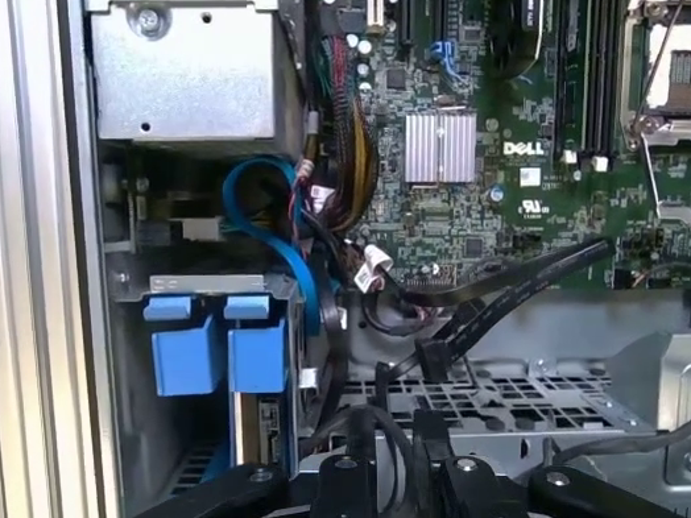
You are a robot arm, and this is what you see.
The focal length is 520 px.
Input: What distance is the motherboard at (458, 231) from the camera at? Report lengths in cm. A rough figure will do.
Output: 34 cm.
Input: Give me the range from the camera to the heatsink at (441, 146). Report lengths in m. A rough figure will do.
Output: 0.32 m.
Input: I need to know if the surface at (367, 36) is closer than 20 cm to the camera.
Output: No.
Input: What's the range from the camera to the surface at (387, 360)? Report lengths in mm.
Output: 354 mm.
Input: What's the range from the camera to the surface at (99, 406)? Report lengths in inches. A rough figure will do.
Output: 8 in.
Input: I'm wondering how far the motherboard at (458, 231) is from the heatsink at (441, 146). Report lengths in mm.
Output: 55 mm.
